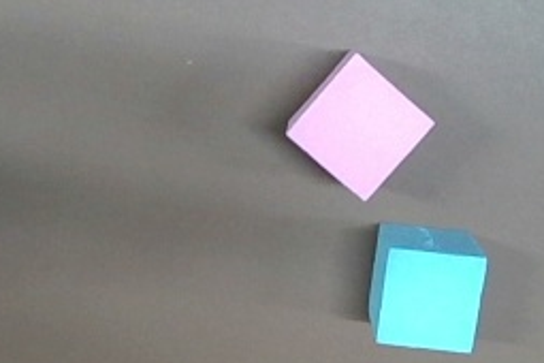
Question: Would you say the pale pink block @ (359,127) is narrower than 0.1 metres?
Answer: yes

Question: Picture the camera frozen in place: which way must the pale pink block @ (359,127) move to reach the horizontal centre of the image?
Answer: left

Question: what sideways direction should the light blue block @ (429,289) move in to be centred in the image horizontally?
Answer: left

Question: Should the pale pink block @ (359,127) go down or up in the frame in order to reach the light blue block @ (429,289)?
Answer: down

